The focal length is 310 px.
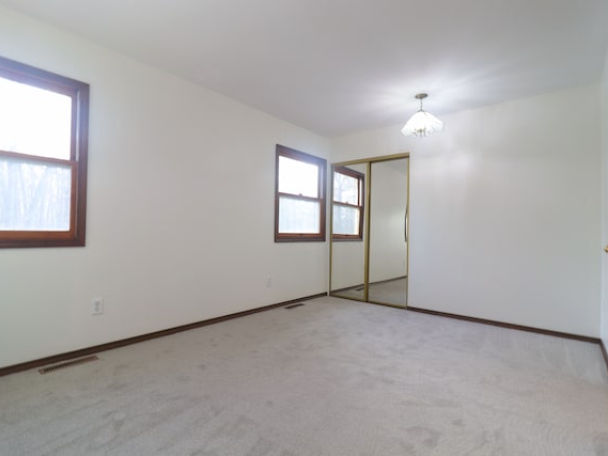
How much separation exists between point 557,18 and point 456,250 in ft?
7.67

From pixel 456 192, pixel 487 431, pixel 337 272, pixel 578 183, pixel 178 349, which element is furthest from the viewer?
pixel 337 272

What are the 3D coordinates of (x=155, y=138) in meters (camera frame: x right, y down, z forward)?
(-1.38, -0.83, 2.82)

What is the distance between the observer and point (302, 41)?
7.94 ft

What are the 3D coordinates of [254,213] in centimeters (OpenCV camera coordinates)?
(-61, -18, 379)

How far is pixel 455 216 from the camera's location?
3.77 m

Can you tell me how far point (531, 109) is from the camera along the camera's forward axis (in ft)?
10.9

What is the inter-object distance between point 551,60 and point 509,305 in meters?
2.38

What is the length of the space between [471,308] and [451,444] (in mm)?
2483

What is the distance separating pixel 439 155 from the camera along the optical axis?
3890mm

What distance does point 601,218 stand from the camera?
9.82 ft

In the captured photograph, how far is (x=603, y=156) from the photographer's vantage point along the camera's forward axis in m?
2.88

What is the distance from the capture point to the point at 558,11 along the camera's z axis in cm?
207

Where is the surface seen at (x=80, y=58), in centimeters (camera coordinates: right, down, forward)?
(-176, -134, 238)

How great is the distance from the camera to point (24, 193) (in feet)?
7.08

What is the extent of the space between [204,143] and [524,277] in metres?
3.65

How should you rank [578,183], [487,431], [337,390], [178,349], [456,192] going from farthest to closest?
[456,192]
[578,183]
[178,349]
[337,390]
[487,431]

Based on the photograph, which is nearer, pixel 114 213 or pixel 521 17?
pixel 521 17

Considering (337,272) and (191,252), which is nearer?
(191,252)

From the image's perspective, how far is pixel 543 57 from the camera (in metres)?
2.60

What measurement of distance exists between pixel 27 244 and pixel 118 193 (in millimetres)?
710

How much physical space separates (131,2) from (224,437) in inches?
105

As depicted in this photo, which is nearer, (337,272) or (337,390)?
(337,390)
